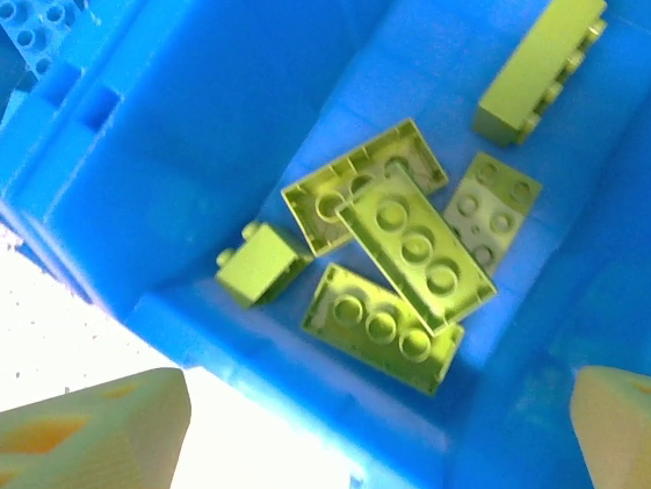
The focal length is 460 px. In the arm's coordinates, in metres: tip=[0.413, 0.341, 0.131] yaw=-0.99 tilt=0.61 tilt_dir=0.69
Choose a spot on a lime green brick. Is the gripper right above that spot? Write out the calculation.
Lime green brick: at (493, 199)
Where the gripper would land: (398, 338)
Offset right in the picture ≈ 0.043 m
Offset up in the picture ≈ 0.058 m
Picture right, in the arm's axes = (cos(yaw), sin(yaw)) = (cos(-0.99), sin(-0.99)) = (0.549, -0.836)
Picture up, in the arm's axes = (-sin(yaw), cos(yaw)) = (0.836, 0.549)
Move = offset right × picture right + offset up × picture up = 0.043 × (0.549, -0.836) + 0.058 × (0.836, 0.549) = (0.072, -0.004) m
Target = tip + move = (0.413, 0.341) + (0.072, -0.004) = (0.485, 0.337) m
Distance to move = √(0.072² + (-0.004)²) = 0.072 m
Lined up (within 0.02 m)? 0.072 ≥ 0.02, so no
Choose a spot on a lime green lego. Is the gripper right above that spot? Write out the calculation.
Lime green lego: at (548, 56)
Where the gripper would land: (398, 338)
Offset right in the picture ≈ 0.063 m
Offset up in the picture ≈ 0.111 m
Picture right, in the arm's axes = (cos(yaw), sin(yaw)) = (cos(-0.99), sin(-0.99)) = (0.549, -0.836)
Picture up, in the arm's axes = (-sin(yaw), cos(yaw)) = (0.836, 0.549)
Move = offset right × picture right + offset up × picture up = 0.063 × (0.549, -0.836) + 0.111 × (0.836, 0.549) = (0.127, 0.008) m
Target = tip + move = (0.413, 0.341) + (0.127, 0.008) = (0.540, 0.349) m
Distance to move = √(0.127² + 0.008²) = 0.127 m
Lined up (within 0.02 m)? 0.127 ≥ 0.02, so no
